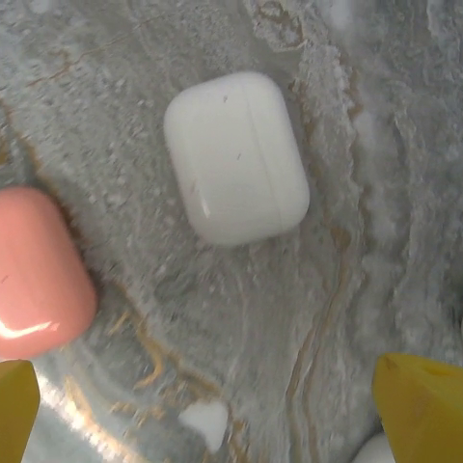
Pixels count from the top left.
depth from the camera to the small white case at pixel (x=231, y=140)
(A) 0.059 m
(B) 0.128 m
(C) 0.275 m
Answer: (B) 0.128 m
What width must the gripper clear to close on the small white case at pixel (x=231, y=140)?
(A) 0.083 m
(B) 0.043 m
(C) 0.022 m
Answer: (B) 0.043 m
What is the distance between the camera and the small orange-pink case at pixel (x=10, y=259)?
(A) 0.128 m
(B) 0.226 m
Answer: (A) 0.128 m
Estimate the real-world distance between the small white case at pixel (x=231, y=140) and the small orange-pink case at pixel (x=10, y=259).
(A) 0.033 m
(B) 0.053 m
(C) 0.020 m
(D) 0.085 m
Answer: (D) 0.085 m
